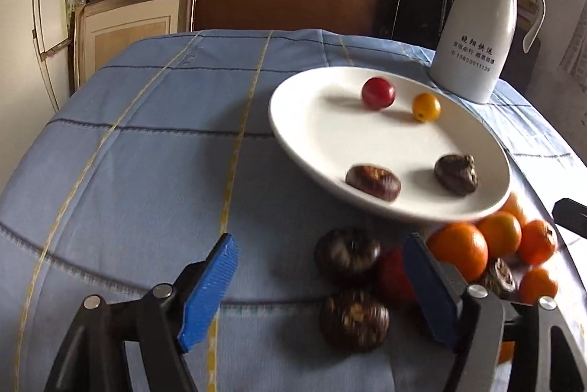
**If you reflected this image in a mirror held along its bottom edge, would the reflection show the red cherry tomato at (x=377, y=90) to the right or left of the white thermos jug?
1) left
2) right**
1

**If the photo were cut along a vertical line running between the red cherry tomato at (x=377, y=90) and the white thermos jug, which piece would hold the red cherry tomato at (x=377, y=90), the right or left one?
1) left
2) right**
1

